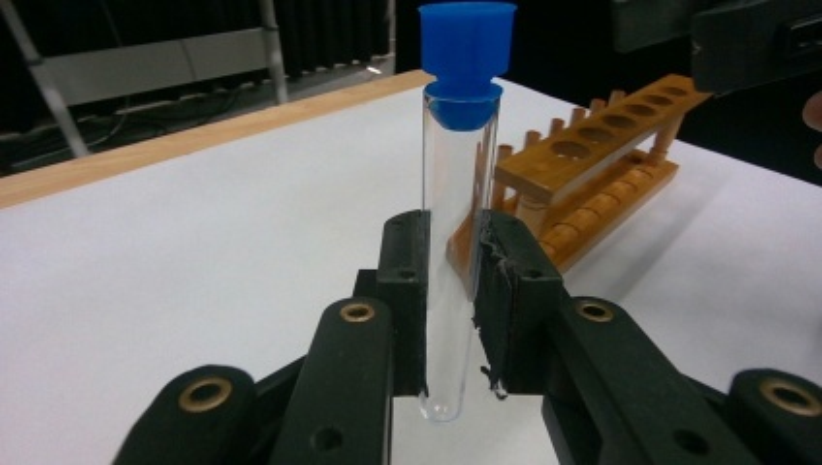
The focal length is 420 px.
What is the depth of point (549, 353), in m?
0.075
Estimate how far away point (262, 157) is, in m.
0.379
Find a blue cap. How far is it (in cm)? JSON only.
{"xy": [466, 26], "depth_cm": 5.7}
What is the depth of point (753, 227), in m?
0.328
